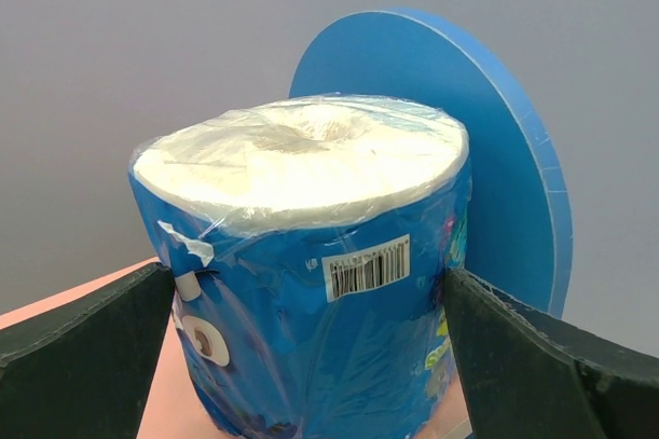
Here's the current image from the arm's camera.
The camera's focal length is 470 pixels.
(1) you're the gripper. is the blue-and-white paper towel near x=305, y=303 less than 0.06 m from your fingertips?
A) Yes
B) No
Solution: A
